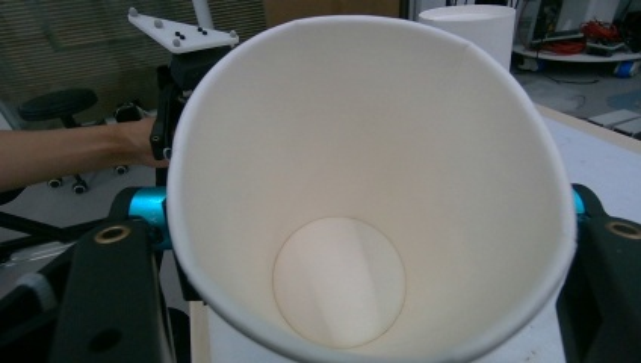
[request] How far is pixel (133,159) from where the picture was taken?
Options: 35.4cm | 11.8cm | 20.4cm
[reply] 35.4cm
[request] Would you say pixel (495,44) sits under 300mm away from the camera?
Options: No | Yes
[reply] Yes
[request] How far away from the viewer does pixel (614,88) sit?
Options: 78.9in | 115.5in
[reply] 78.9in
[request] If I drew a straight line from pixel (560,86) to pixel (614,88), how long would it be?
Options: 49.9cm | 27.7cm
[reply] 27.7cm
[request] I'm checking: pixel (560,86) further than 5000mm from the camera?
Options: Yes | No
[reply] No
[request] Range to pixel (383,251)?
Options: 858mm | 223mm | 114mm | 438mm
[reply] 114mm
